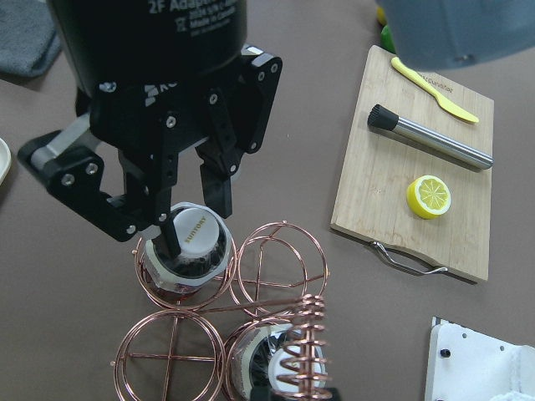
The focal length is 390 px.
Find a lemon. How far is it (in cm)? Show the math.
Position in the image: (428, 192)
Opposite edges: (419, 178), (438, 216)
Apparent size = √((438 - 419)² + (216 - 178)²) = 42 px
Physical size ≈ 5.8 cm
Depth = focal length × physical size / apparent size = 390 × 5.8 / 42 = 53.9 cm
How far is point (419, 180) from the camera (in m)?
0.542
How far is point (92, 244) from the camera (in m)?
0.432
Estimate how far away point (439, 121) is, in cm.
62.3
